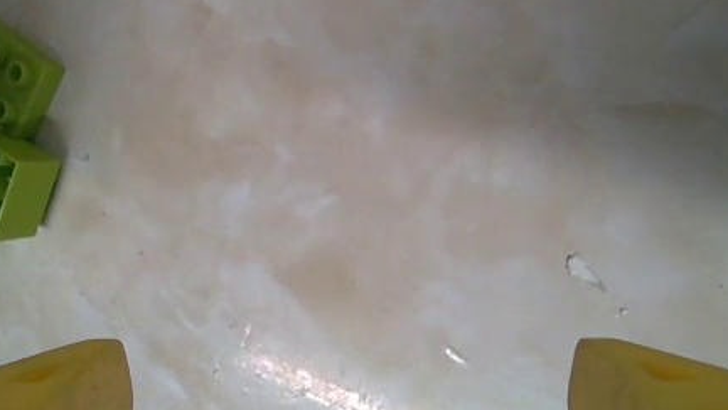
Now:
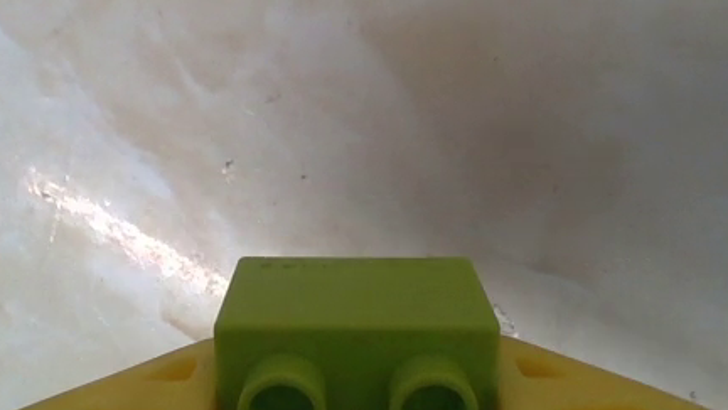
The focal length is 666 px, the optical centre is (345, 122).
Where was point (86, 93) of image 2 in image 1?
[134, 336]
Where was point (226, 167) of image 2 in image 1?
[214, 374]
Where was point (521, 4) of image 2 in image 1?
[360, 243]
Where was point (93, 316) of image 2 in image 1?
out of view
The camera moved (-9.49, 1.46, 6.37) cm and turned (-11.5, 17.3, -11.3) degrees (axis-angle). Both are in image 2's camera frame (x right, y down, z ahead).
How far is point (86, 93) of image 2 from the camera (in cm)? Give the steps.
Match in image 1: (134, 336)
Lens distortion: small
Without the rotation = (134, 336) rotated by (11.5, -17.3, 11.3) degrees = (-136, 147)
Disparity in x = -136 - 86 = -222 px
Pixels from centre = -136 - 345 = -481 px
Depth = (focal length · move right - pixels from centre · move ahead) / disparity = (666 · (-9.49) - (-481) · 6.37) / (-222) = (-6320.34 - (-3063.97)) / (-222) = -3256.37 / (-222) = 14.7 cm
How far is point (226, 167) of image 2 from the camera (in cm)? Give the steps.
Match in image 1: (214, 374)
Lens distortion: small
Without the rotation = (214, 374) rotated by (11.5, -17.3, 11.3) degrees = (-40, 198)
Disparity in x = -40 - 226 = -266 px
Pixels from centre = -40 - 345 = -385 px
Depth = (focal length · move right - pixels from centre · move ahead) / disparity = (666 · (-9.49) - (-385) · 6.37) / (-266) = (-6320.34 - (-2452.45)) / (-266) = -3867.89 / (-266) = 14.5 cm
